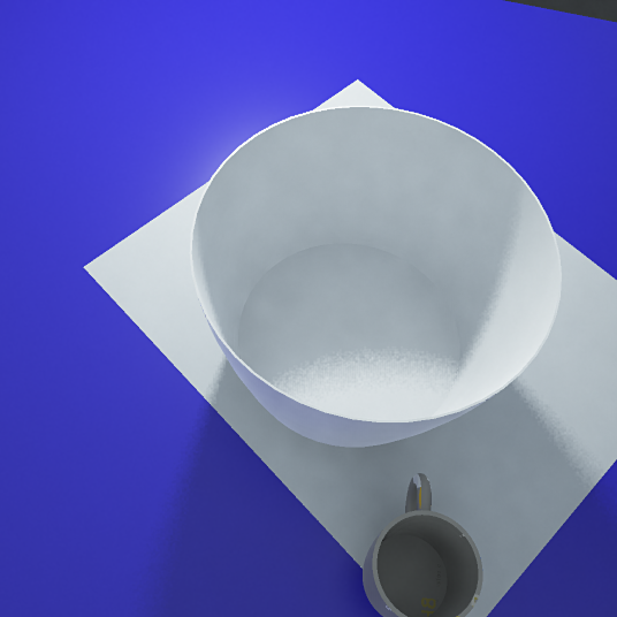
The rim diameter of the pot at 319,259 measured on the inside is 24.8 cm.
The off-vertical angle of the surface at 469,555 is 2°.
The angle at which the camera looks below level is 62°.
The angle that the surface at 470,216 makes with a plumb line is 10°.
